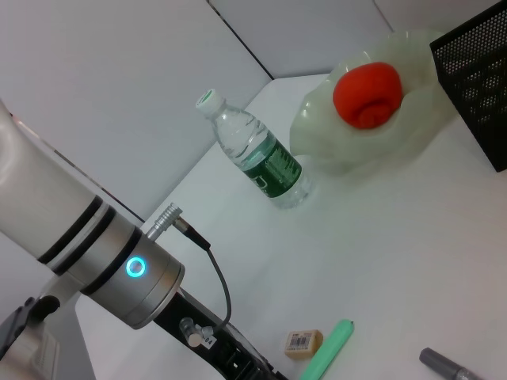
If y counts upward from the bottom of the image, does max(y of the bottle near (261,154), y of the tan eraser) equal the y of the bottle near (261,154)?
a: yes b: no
a
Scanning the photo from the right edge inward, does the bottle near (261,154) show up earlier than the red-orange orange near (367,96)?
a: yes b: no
b
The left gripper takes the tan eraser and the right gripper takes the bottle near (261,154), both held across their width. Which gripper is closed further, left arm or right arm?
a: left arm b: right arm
a
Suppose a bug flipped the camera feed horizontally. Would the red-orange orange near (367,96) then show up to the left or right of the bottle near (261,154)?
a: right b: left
b
